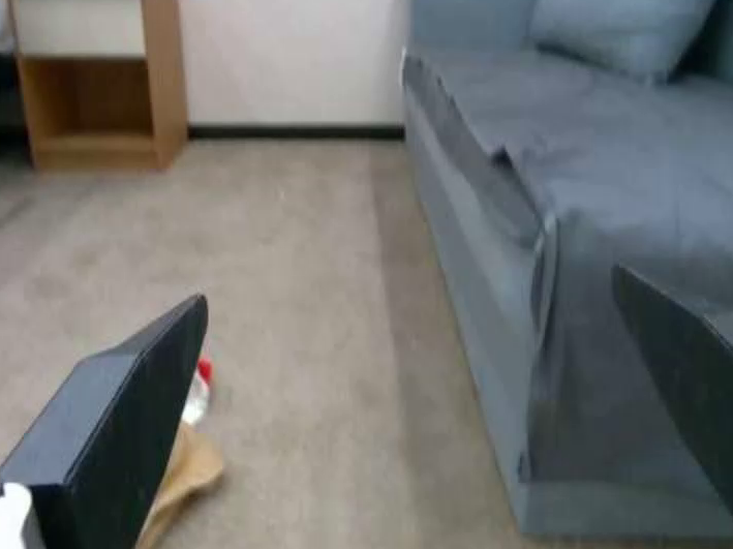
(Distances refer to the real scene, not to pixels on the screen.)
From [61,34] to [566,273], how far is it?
159.0cm

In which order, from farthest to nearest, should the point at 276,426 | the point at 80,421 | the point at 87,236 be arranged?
the point at 87,236, the point at 276,426, the point at 80,421

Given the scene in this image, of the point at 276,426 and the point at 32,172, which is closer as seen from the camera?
the point at 276,426

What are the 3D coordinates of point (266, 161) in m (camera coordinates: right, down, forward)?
(-0.343, -0.293, 1.755)

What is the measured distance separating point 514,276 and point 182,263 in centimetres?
84.8

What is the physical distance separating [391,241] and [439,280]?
194mm

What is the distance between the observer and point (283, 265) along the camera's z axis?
115.4 cm

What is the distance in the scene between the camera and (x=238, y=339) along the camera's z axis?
926 millimetres

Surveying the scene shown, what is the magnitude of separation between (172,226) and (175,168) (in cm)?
43.4

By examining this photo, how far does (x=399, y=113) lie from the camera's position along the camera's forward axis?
195.6cm

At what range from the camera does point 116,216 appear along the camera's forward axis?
1355 millimetres

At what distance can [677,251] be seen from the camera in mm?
445

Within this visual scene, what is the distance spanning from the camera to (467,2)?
166.9cm

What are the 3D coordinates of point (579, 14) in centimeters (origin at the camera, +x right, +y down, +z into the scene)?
(55.2, -50.4, 128.5)

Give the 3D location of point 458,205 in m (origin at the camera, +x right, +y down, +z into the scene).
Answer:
(0.137, -0.078, 0.754)

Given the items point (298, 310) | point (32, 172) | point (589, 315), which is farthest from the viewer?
point (32, 172)

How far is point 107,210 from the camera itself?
137.9cm

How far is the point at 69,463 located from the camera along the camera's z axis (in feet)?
0.23

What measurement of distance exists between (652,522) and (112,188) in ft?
4.84

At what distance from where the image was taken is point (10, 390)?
80.1cm

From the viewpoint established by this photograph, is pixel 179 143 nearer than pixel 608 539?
No

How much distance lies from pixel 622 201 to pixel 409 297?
600 millimetres

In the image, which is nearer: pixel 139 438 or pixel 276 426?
pixel 139 438
